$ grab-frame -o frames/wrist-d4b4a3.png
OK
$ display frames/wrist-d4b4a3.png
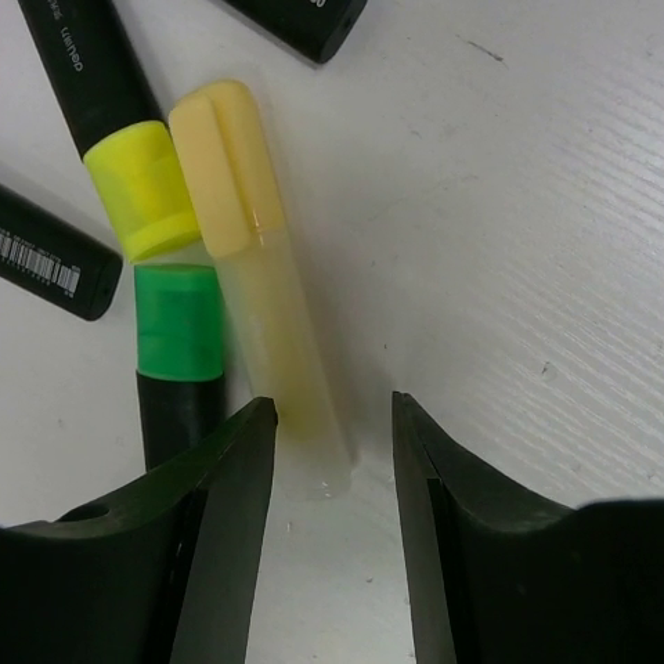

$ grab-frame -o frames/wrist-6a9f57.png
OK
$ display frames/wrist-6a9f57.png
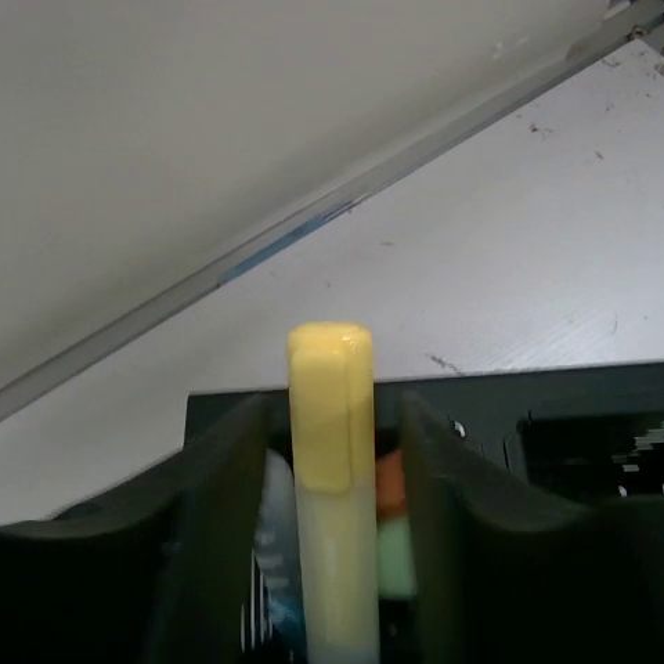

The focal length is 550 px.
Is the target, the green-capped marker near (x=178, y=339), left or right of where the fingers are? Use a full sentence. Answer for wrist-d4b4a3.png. Measured against the claw, the green-capped marker near (x=178, y=339) lies left.
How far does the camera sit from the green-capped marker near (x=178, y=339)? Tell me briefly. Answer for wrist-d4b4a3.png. The green-capped marker near (x=178, y=339) sits 154 mm from the camera.
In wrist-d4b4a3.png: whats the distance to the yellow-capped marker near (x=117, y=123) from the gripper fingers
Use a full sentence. The yellow-capped marker near (x=117, y=123) lies roughly 96 mm from the fingertips.
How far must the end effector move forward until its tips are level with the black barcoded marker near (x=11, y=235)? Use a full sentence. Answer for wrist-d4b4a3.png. Ignoring sideways offset, the black barcoded marker near (x=11, y=235) is ahead of the fingertips along the gripper's axis by 48 mm.
